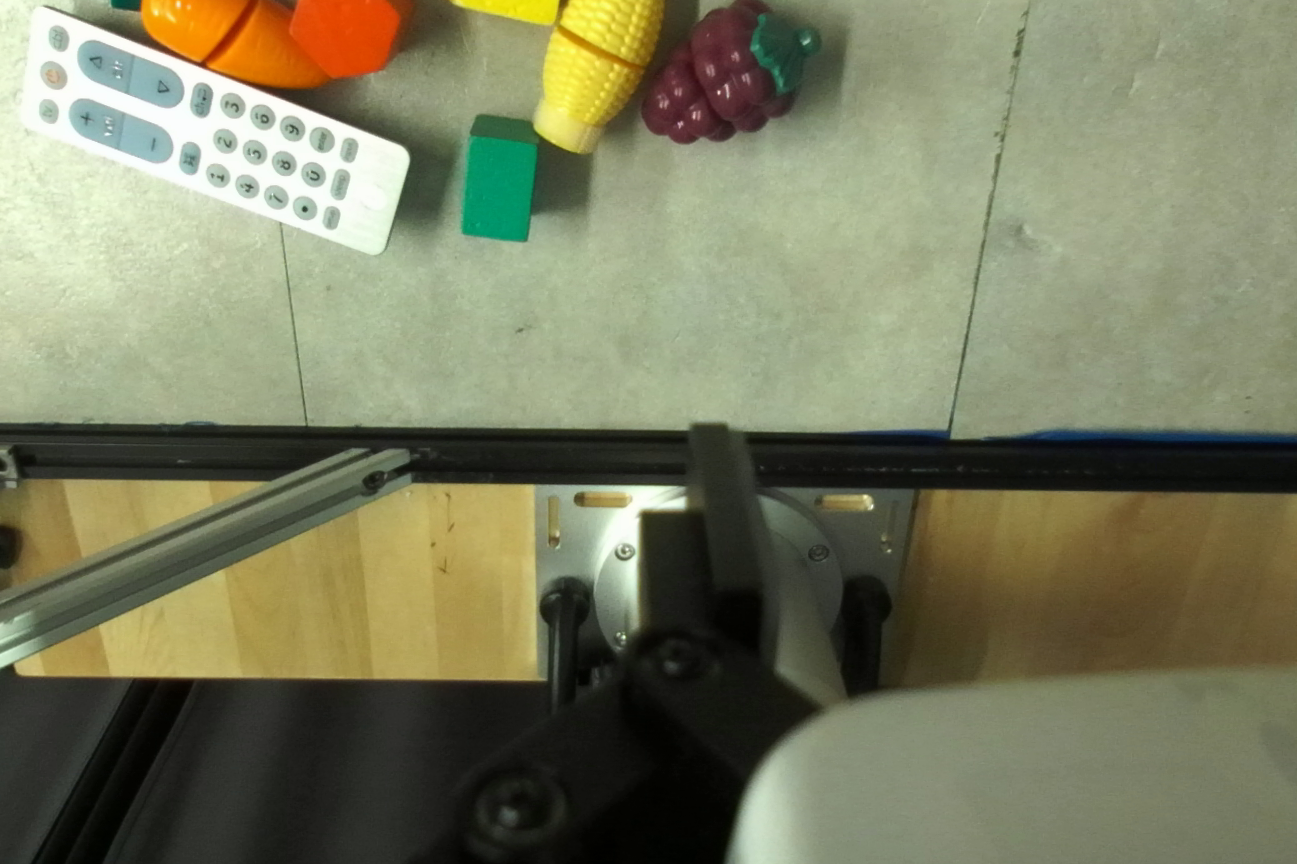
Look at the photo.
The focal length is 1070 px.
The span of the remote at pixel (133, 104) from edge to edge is 4.7 cm.
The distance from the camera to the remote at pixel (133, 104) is 41.7 cm.
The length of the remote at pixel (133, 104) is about 14.9 cm.
